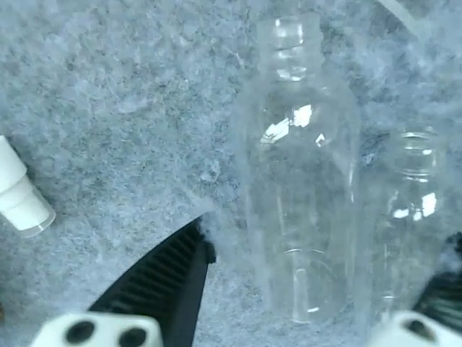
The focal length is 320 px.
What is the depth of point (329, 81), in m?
0.12
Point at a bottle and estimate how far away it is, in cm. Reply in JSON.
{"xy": [297, 126], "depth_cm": 11.5}
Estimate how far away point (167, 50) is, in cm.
11.8
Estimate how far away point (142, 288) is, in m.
0.09
